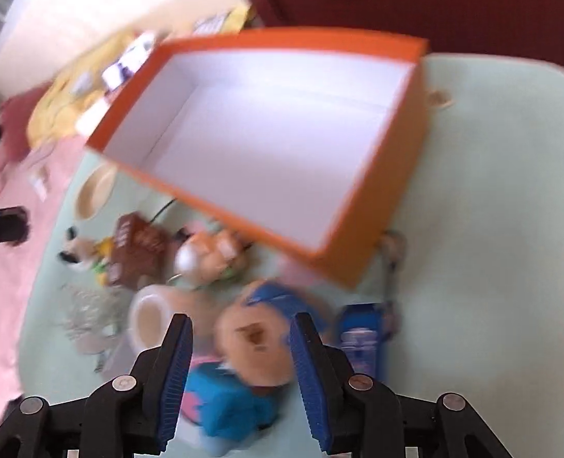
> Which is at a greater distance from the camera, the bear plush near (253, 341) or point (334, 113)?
Point (334, 113)
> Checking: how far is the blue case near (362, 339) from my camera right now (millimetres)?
~134 mm
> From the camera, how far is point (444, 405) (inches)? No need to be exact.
~3 in
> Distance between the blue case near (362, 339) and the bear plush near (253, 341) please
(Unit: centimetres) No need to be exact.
~5 cm
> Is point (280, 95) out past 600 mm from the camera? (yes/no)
No
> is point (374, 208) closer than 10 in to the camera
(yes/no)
Yes
